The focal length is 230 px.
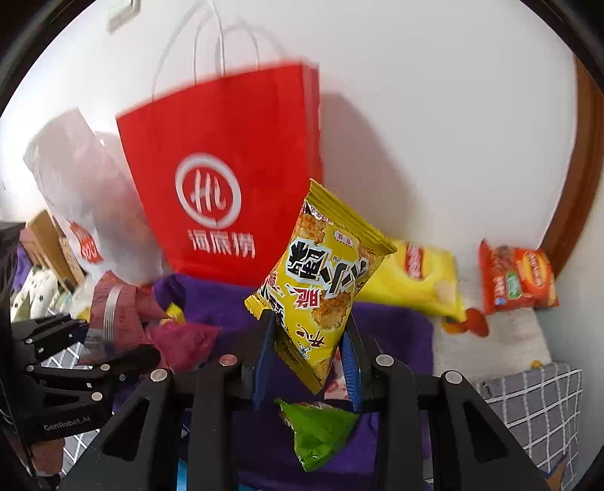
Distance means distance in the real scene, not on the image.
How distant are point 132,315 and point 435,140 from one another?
1.211 ft

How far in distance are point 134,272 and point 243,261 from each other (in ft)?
0.691

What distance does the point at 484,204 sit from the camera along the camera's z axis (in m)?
0.279

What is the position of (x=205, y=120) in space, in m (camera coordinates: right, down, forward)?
(-0.091, -0.123, 0.169)

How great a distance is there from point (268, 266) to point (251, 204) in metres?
0.078

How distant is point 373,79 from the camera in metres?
0.211

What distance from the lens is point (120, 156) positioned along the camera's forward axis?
25.7 cm

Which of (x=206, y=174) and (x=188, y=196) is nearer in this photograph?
(x=206, y=174)

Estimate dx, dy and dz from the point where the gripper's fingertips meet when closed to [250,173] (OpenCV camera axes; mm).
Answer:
(-53, -112, 69)

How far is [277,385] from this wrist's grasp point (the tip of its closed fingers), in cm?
12.9

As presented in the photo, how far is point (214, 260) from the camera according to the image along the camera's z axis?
282 millimetres

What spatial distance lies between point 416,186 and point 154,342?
370 mm

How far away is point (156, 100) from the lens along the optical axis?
6.11 inches

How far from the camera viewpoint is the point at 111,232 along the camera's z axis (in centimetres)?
24.9

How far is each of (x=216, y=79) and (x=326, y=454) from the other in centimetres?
32.4

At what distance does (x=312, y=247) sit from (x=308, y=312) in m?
0.026

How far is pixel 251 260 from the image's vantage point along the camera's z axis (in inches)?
10.46

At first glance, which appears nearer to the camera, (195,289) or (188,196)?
(188,196)

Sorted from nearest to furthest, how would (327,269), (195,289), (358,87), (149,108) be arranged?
(327,269), (149,108), (358,87), (195,289)

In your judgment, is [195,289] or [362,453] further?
[195,289]

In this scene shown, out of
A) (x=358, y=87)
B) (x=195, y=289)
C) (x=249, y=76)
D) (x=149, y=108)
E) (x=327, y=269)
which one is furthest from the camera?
(x=195, y=289)

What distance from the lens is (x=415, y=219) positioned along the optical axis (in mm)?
319

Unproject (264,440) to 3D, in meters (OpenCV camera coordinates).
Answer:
(-0.040, 0.170, 0.165)

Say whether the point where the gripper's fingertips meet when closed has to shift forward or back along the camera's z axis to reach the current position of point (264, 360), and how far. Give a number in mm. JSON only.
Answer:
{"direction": "back", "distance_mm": 45}

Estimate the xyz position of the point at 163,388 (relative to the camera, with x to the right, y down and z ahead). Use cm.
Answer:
(-4.6, 4.2, 5.5)

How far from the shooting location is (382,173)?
28.8 cm

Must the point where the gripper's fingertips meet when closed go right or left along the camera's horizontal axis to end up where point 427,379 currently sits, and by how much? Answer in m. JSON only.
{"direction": "right", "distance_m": 0.041}
